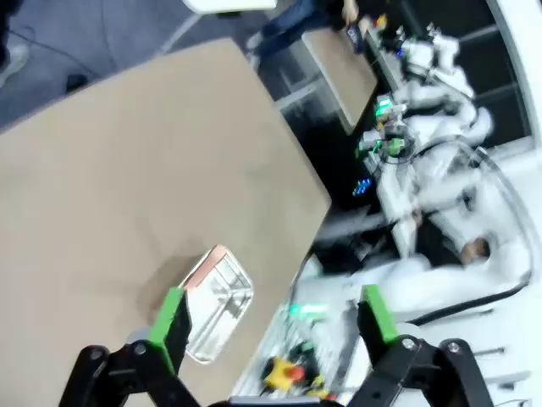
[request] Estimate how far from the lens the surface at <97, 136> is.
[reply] 440 millimeters
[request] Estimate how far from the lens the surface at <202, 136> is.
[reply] 627 millimeters
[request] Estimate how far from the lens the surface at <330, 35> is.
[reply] 1882 millimeters
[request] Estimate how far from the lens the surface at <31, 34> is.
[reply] 1011 millimeters
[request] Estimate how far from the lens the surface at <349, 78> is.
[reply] 1896 millimeters
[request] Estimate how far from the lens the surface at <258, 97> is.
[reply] 824 millimeters
